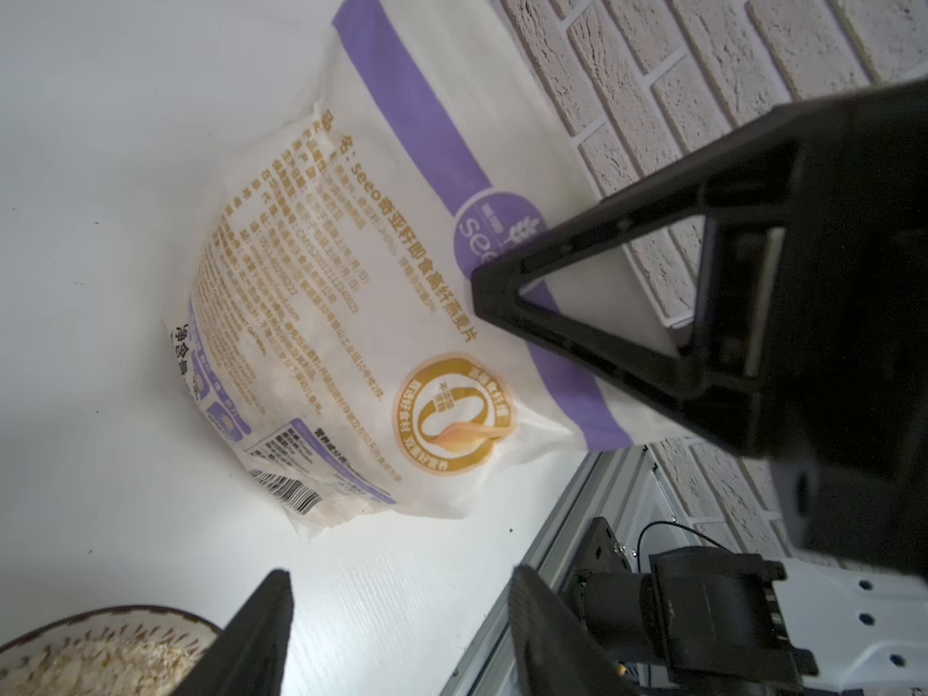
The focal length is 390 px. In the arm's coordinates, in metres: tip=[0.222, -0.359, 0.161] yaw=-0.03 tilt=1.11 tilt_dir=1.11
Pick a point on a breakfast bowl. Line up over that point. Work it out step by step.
Breakfast bowl: pixel (97, 657)
Spot straight below the gripper: (215, 575)
Error right in the picture ≈ -0.045 m
Error up in the picture ≈ -0.021 m
Picture right, in the arm's axes = (cos(yaw), sin(yaw)) = (cos(-0.03), sin(-0.03)) = (1.000, -0.030)
Picture up, in the arm's axes = (-sin(yaw), cos(yaw)) = (0.030, 1.000)
Move = error right × picture right + error up × picture up = -0.045 × (1.000, -0.030) + (-0.021) × (0.030, 1.000) = (-0.046, -0.020) m
Goal = tip + move = (0.222, -0.359) + (-0.046, -0.020) = (0.176, -0.379) m
Distance to move = √((-0.046)² + (-0.020)²) = 0.050 m
Already lined up (within 0.02 m)? 0.050 ≥ 0.02, so no
